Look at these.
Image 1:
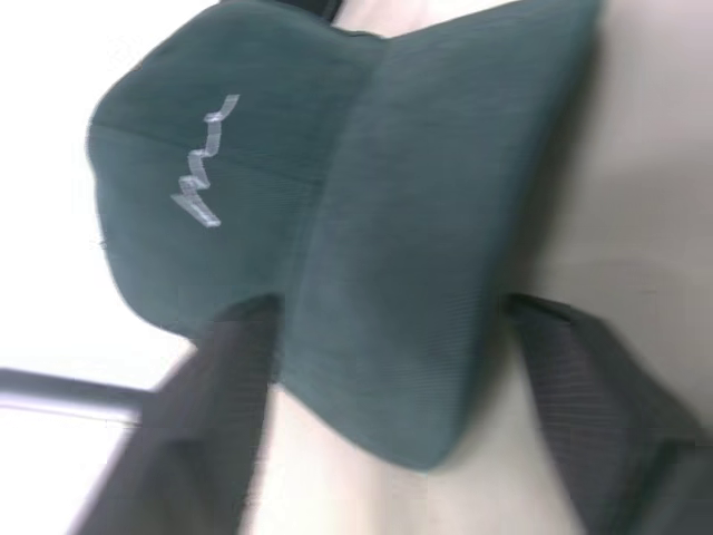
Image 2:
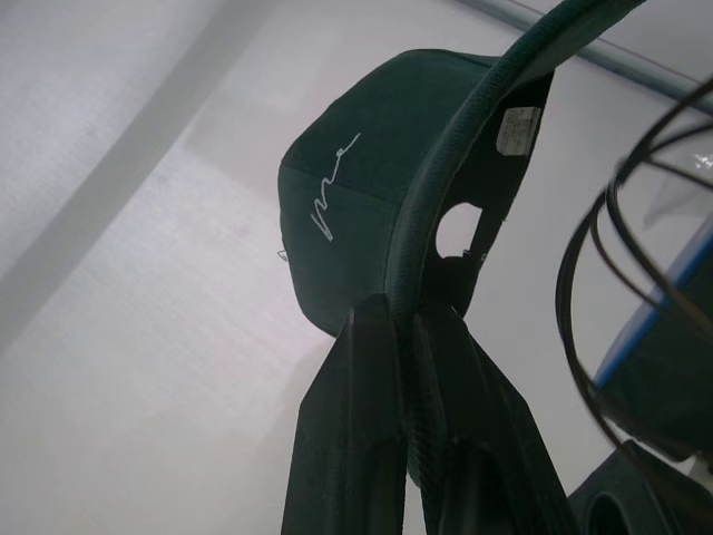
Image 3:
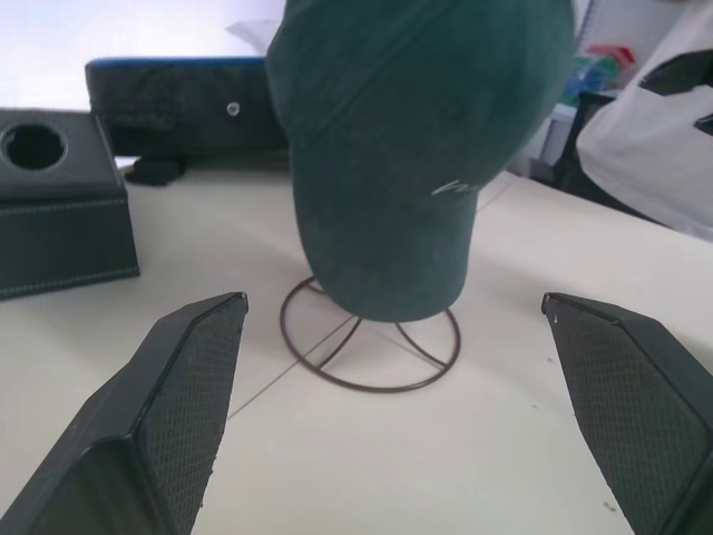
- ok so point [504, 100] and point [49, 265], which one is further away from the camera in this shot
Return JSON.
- {"answer": "point [49, 265]"}
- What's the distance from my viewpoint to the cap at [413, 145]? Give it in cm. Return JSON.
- {"answer_cm": 20.7}
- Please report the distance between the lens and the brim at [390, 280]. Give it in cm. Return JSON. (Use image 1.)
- {"answer_cm": 11.4}
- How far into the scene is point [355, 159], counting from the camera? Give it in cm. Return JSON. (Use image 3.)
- {"answer_cm": 22.0}
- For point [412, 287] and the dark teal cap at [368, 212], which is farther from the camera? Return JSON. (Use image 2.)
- {"answer": "dark teal cap at [368, 212]"}
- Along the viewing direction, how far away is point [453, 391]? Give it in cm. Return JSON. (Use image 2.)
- {"answer_cm": 6.7}
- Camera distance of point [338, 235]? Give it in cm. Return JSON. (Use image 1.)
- {"answer_cm": 13.4}
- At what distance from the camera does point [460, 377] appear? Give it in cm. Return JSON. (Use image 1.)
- {"answer_cm": 10.0}
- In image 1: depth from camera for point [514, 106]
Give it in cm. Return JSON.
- {"answer_cm": 10.8}
